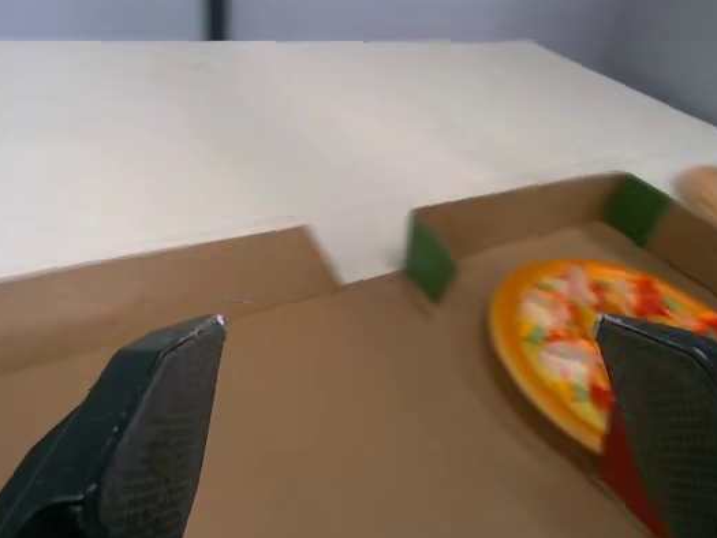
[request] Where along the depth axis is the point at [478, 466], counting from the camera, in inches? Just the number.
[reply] 10
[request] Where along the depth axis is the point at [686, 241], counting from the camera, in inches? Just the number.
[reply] 16
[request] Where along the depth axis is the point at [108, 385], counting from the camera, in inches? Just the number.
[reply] 3
